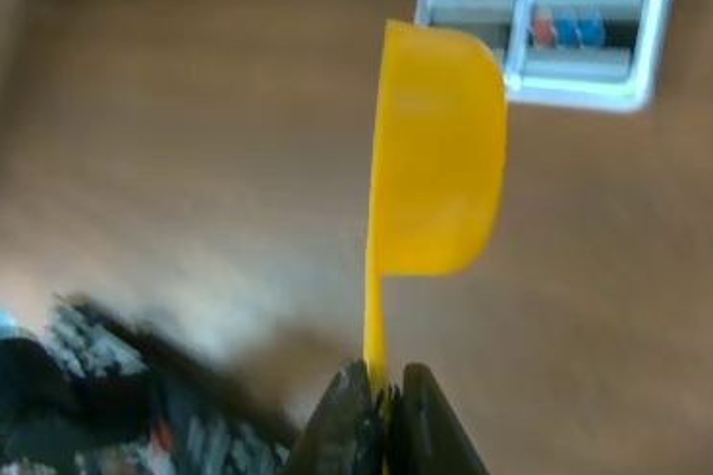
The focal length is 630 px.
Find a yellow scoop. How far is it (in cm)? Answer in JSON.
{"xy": [441, 118], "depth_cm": 13.6}
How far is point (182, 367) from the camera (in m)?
0.521
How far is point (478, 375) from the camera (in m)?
0.364
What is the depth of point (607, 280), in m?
0.330
